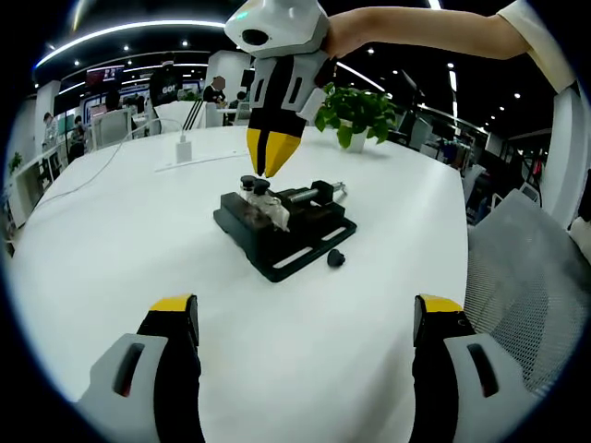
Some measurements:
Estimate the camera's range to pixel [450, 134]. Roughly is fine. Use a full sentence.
The camera is separated from pixel [450, 134] by 3.58 m.
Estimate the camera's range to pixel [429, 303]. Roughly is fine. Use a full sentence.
The camera is separated from pixel [429, 303] by 0.09 m.
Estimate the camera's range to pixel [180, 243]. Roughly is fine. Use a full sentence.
The camera is separated from pixel [180, 243] by 0.20 m.
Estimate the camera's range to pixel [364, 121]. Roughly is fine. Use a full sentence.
The camera is separated from pixel [364, 121] by 0.69 m.
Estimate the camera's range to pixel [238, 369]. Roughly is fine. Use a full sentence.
The camera is separated from pixel [238, 369] by 0.10 m.
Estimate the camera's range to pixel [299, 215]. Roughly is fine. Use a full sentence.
The camera is separated from pixel [299, 215] by 0.21 m.
